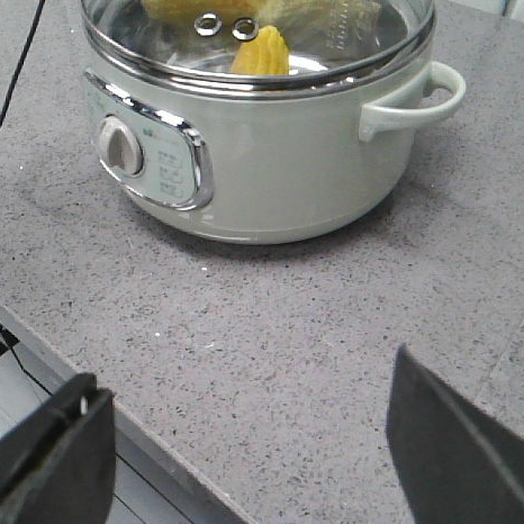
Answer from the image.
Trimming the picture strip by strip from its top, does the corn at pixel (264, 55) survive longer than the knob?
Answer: no
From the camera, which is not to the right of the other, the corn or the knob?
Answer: the knob
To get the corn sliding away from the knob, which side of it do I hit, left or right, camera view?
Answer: left
